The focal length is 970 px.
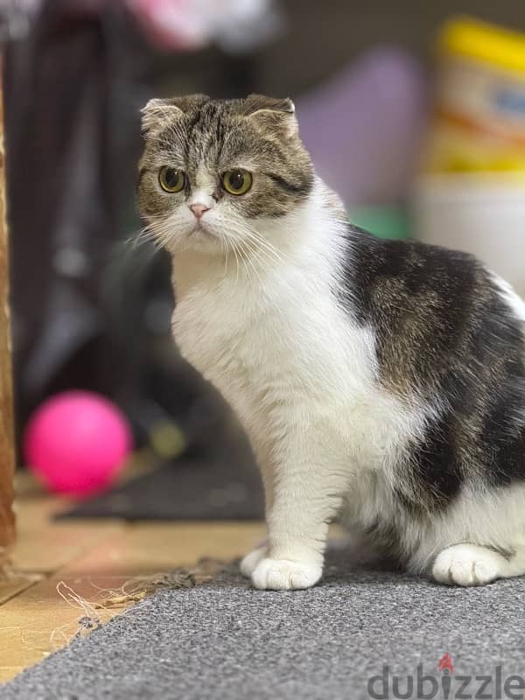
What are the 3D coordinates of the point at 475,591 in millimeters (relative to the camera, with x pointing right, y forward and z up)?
(277, 1265, -315)

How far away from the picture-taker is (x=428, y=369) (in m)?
1.32

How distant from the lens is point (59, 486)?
2.44 m

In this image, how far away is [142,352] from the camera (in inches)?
120

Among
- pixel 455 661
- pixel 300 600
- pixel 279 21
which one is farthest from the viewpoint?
pixel 279 21

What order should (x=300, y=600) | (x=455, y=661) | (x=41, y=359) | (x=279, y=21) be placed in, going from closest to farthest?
(x=455, y=661)
(x=300, y=600)
(x=41, y=359)
(x=279, y=21)

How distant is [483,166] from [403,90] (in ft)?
1.57

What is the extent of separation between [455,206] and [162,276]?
0.94 metres

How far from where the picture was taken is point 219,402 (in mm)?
3062

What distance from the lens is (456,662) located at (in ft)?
3.29

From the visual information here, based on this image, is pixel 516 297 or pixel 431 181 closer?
pixel 516 297

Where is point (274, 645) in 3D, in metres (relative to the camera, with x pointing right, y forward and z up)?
(0.01, 1.08, -0.33)

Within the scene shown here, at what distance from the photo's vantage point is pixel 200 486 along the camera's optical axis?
2455 mm

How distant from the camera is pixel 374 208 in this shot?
3.32 meters

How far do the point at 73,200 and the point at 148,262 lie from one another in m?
0.27

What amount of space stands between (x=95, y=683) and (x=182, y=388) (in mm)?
2137

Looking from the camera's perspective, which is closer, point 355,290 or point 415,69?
point 355,290

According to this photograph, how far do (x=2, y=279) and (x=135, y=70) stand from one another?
1.54m

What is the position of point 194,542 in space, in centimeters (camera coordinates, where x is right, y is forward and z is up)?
(-13, 187, -37)

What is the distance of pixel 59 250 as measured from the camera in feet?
9.03

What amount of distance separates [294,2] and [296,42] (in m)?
0.15

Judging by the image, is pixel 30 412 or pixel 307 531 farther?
pixel 30 412

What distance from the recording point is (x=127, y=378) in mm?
2957
